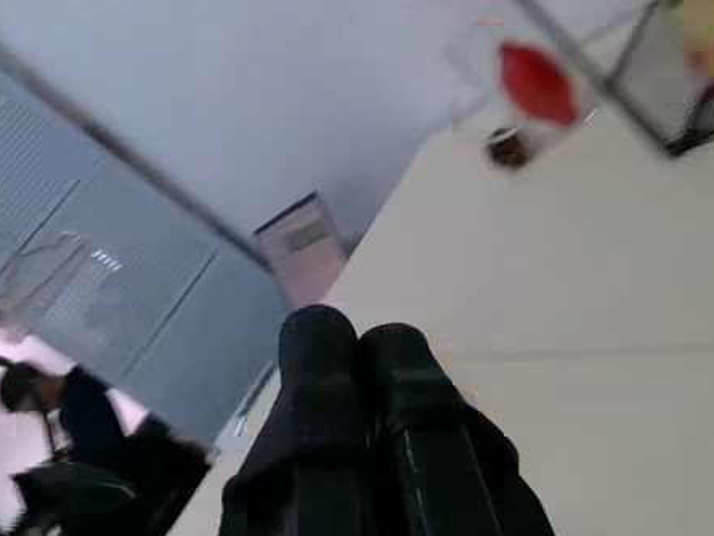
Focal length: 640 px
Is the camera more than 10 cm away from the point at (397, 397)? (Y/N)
N
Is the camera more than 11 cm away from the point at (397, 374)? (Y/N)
N
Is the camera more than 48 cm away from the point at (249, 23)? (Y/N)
Y
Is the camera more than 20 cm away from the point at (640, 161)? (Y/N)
Y
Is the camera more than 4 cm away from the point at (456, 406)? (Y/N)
Y
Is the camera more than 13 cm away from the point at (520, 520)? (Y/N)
N
